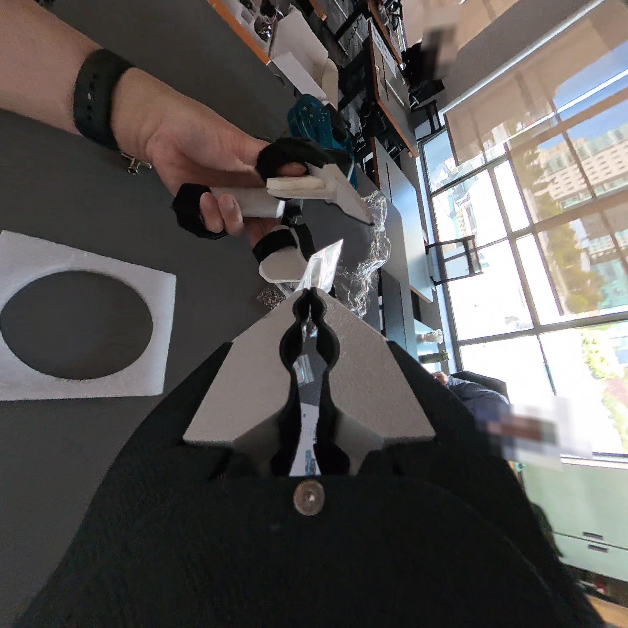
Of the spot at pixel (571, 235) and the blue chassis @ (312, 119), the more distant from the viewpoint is the spot at pixel (571, 235).
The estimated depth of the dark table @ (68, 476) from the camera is 18.8 cm.
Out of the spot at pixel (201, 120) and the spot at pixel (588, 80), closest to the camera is the spot at pixel (201, 120).
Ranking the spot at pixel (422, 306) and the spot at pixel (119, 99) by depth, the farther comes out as the spot at pixel (422, 306).
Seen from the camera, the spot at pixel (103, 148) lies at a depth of 25.9 cm.
